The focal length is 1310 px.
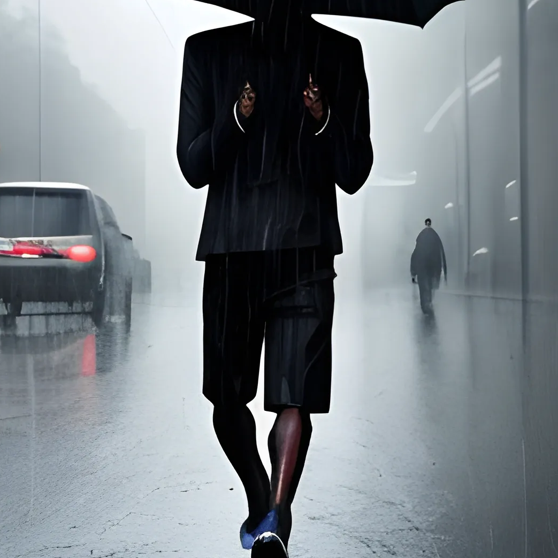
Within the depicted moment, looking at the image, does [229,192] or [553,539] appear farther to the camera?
[553,539]

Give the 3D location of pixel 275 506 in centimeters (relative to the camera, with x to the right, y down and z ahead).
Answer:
(-1, 67, 386)

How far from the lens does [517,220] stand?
31.2 m

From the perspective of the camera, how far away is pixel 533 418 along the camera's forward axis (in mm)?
8771

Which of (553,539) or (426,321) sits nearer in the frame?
(553,539)

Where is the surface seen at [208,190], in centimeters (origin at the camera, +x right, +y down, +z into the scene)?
(-22, -28, 410)

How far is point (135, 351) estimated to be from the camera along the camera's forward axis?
14593 mm

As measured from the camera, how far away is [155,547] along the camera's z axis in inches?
184

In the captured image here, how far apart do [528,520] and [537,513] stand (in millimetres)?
156

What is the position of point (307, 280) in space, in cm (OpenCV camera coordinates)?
(9, 0, 404)

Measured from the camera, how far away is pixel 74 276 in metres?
17.2

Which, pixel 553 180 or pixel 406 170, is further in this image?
pixel 406 170

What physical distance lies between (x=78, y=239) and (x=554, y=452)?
35.6 feet

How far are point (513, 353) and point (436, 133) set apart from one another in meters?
26.9

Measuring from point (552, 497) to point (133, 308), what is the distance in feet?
66.9

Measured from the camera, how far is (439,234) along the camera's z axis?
131 ft

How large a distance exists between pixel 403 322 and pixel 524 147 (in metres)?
8.29

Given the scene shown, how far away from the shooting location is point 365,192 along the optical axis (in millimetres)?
41477

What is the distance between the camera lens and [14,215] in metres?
17.0

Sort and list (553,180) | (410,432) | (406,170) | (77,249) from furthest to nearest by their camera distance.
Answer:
(406,170) > (553,180) > (77,249) > (410,432)

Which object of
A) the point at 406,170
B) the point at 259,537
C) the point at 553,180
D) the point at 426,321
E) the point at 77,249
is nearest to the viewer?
the point at 259,537

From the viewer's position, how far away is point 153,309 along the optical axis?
26.0 m

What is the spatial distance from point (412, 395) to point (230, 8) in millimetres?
6270
